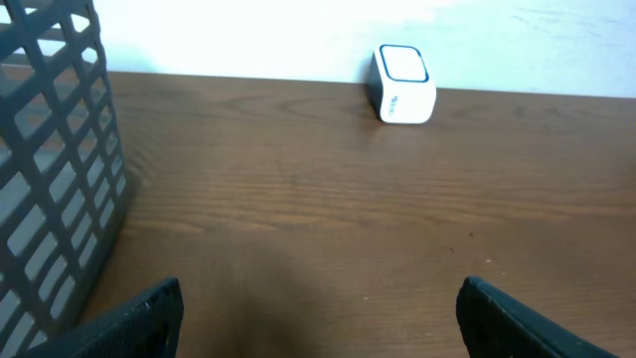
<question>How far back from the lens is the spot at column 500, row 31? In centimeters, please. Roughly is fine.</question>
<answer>58cm.</answer>
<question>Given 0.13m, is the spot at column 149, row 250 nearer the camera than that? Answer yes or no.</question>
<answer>No.</answer>
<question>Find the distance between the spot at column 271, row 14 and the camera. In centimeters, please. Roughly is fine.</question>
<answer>52cm.</answer>
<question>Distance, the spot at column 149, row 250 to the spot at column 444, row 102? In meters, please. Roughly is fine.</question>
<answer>0.54m.</answer>
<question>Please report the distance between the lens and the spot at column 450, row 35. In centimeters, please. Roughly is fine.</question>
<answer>58cm.</answer>
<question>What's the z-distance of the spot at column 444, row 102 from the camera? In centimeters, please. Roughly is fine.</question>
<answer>60cm.</answer>
